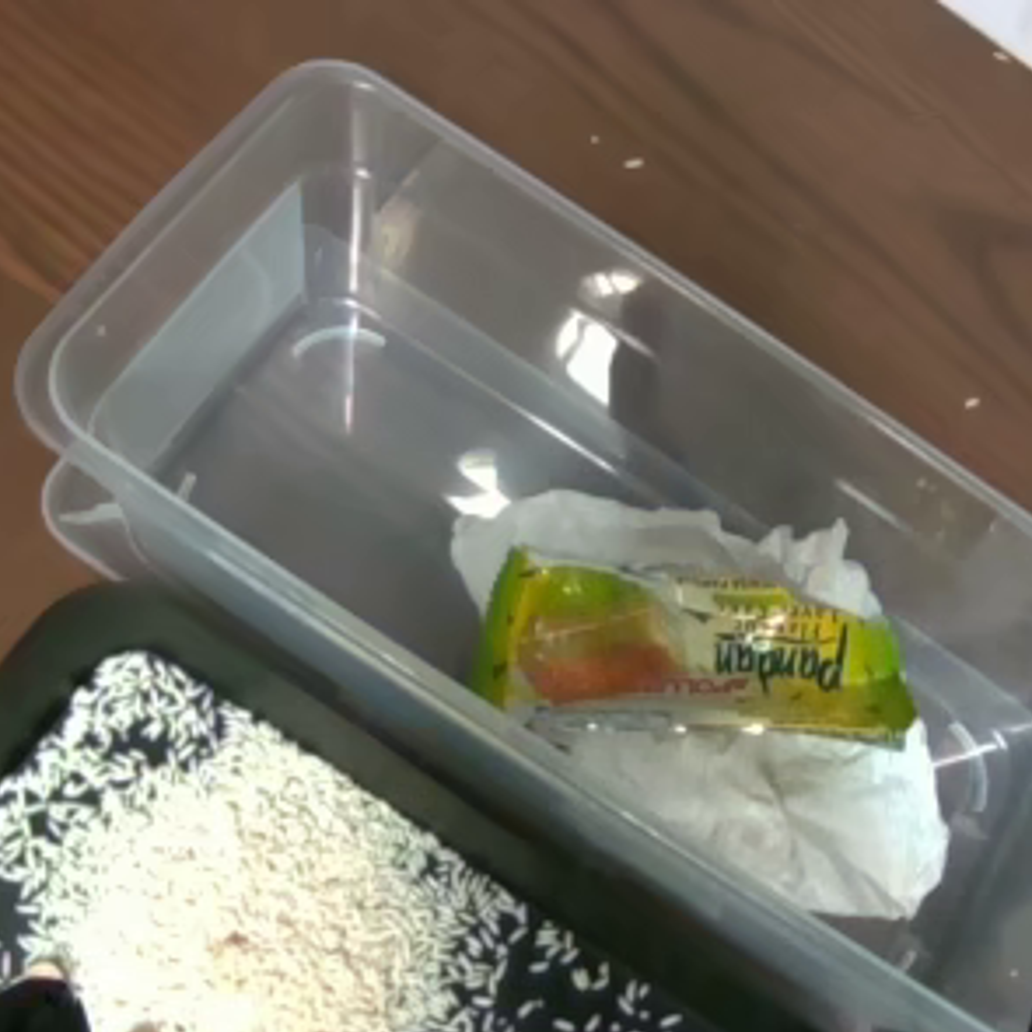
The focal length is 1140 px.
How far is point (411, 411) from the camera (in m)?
0.392
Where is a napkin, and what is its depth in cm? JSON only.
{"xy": [809, 788], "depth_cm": 35.6}
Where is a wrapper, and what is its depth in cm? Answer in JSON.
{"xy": [697, 655], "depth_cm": 34.8}
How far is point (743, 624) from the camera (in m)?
0.353
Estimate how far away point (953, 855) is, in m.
0.390
